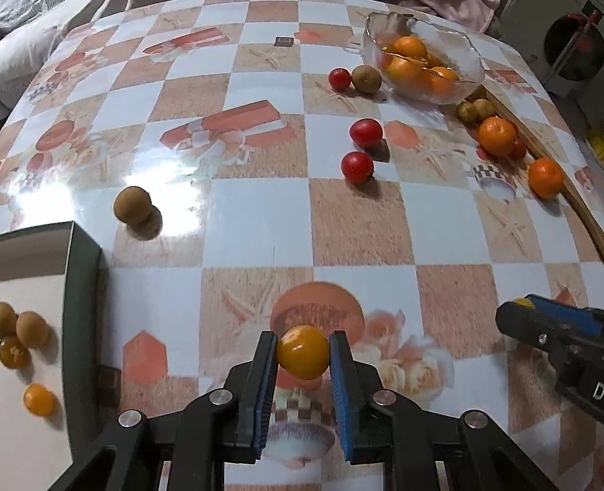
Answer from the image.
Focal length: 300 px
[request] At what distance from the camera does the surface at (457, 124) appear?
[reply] Approx. 0.25 metres
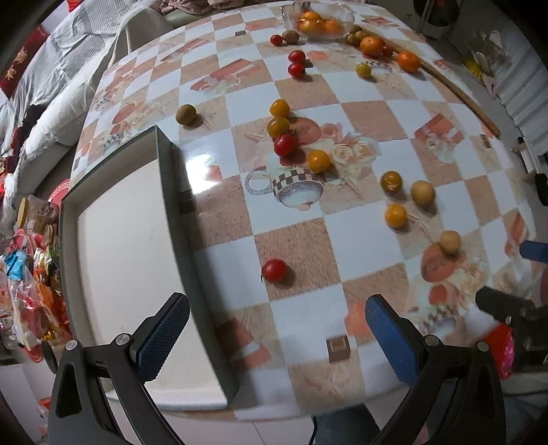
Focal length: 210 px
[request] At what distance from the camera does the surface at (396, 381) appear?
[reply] Approx. 0.15 metres
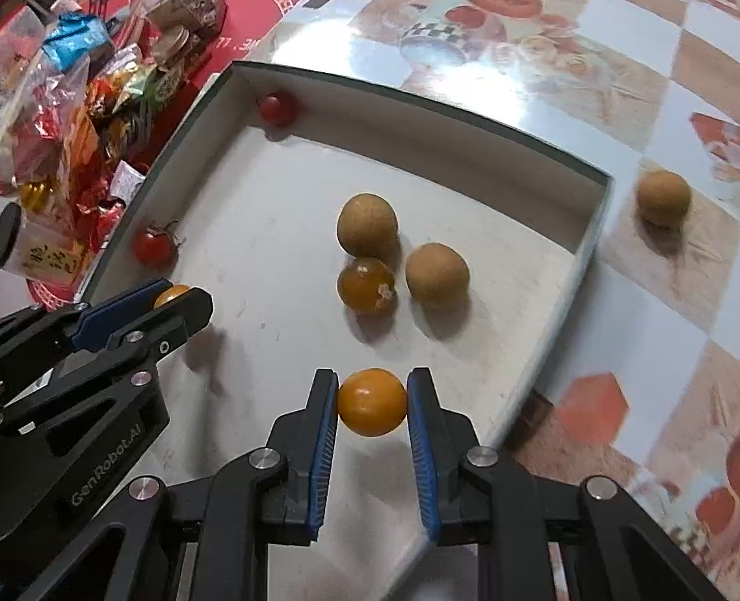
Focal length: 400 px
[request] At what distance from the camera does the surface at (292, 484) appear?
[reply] Approx. 0.07 metres
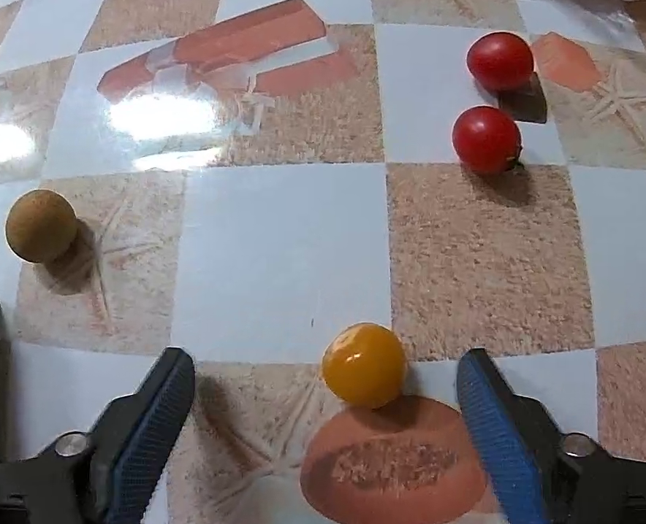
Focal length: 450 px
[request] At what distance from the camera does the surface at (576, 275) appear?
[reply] Approx. 0.13 metres
